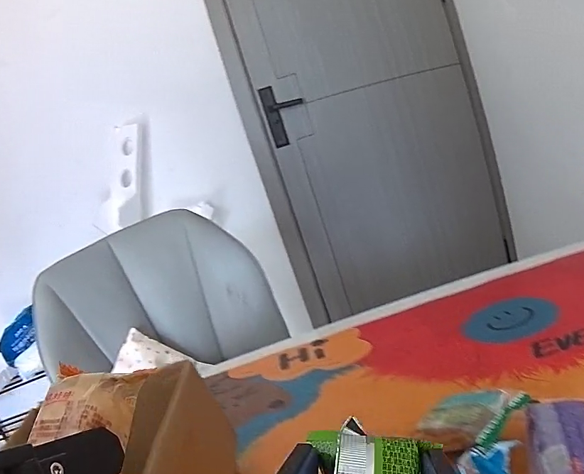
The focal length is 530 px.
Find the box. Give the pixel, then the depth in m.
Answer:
(178, 431), 0.293 m

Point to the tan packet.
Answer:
(82, 409)

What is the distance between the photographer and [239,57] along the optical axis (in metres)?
1.860

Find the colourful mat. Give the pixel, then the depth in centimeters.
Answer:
(494, 358), 41.1 centimeters

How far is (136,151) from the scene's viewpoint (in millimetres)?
1870

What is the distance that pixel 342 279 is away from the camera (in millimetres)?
2032

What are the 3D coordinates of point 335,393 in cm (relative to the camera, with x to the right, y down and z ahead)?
(3.7, 13.7, 45.2)

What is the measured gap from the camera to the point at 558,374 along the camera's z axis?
355 mm

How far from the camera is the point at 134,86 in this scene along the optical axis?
6.154ft

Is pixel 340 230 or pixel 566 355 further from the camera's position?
pixel 340 230

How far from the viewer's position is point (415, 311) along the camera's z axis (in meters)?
0.559

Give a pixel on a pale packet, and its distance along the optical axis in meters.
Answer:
[469, 416], 0.294 meters

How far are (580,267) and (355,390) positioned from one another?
289 millimetres

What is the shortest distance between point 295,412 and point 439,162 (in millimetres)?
1657

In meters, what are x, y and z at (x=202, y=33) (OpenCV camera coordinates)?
(-0.343, -0.754, 1.841)

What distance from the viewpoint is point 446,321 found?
19.95 inches

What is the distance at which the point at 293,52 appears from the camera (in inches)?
73.16

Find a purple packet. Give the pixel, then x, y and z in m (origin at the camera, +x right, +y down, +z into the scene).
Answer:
[569,452], at (0.147, 0.112, 0.238)

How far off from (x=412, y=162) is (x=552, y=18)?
0.862 metres

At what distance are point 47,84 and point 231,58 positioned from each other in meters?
0.728

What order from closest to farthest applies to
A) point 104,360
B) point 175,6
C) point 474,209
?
point 104,360 < point 175,6 < point 474,209

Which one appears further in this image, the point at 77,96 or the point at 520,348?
the point at 77,96
